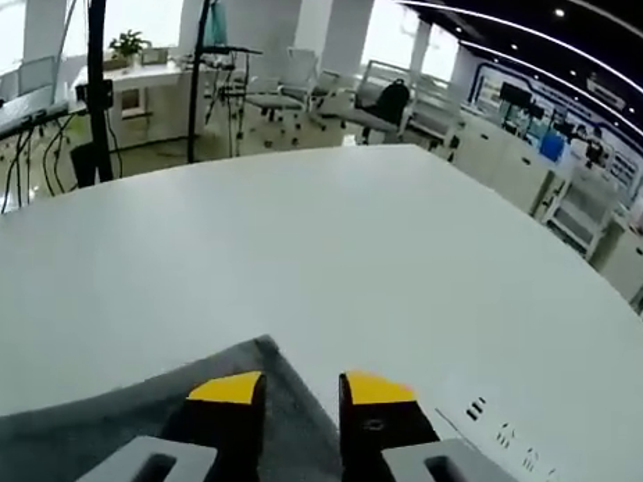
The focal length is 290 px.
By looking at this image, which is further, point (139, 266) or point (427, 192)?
point (427, 192)

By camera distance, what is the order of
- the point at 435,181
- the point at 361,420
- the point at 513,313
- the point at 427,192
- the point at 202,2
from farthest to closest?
the point at 202,2 → the point at 435,181 → the point at 427,192 → the point at 513,313 → the point at 361,420

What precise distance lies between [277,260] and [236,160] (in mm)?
254

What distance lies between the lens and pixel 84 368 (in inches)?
5.87

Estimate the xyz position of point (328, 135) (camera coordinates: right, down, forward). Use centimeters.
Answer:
(9.2, -117.1, 312.5)

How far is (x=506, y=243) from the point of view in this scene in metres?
0.450

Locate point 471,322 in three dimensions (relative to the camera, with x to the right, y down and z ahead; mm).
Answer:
(164, 87, 281)

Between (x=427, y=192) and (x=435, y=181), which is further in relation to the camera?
(x=435, y=181)

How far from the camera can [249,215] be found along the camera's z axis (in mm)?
350

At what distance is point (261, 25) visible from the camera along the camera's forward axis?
347.5 cm

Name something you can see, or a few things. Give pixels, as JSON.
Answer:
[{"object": "towel", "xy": [42, 454]}]

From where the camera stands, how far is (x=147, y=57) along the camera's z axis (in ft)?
6.249

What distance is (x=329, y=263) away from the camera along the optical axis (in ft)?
1.024

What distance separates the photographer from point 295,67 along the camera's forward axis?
2721mm

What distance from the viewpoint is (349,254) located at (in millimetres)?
329

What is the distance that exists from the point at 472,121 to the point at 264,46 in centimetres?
326.6

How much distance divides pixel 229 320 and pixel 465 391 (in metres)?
0.215

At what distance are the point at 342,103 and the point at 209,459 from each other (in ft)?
10.515
